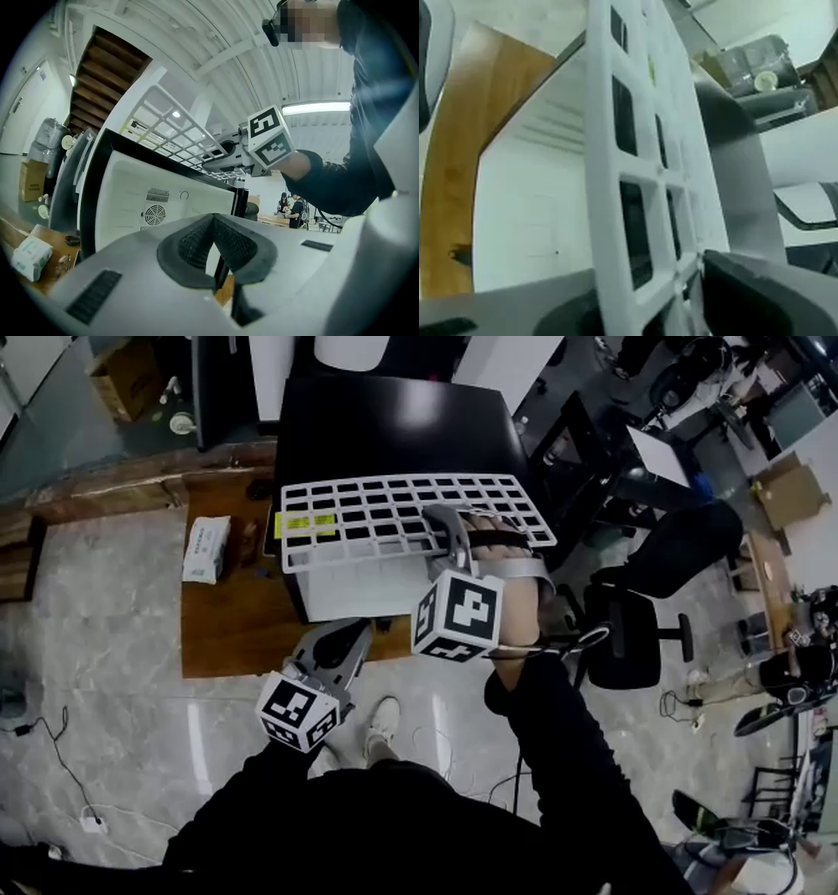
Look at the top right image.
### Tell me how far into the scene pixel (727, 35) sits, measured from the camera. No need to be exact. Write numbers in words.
three hundred thirty-one centimetres

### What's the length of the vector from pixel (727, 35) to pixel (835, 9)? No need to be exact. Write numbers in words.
one hundred ninety-three centimetres

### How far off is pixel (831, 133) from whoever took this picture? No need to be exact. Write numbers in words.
eighty-seven centimetres

